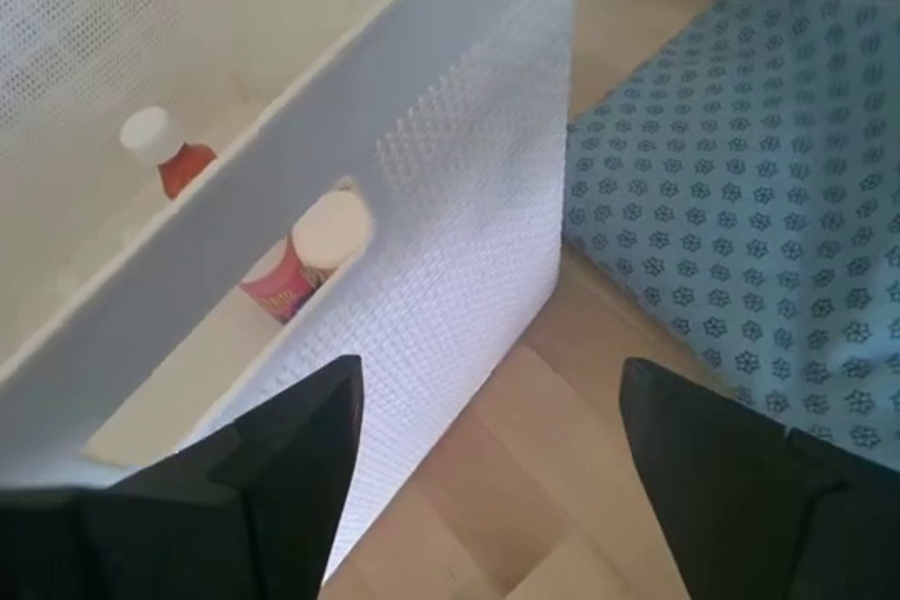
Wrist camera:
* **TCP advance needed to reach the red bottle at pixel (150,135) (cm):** 21.8
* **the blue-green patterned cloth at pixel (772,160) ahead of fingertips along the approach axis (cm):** 18.5
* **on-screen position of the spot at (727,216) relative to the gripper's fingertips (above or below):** above
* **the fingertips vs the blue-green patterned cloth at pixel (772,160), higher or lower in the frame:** lower
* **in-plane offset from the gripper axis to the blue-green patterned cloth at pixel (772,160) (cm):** right 15.5, up 2.6
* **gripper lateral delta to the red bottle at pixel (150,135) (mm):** left 176
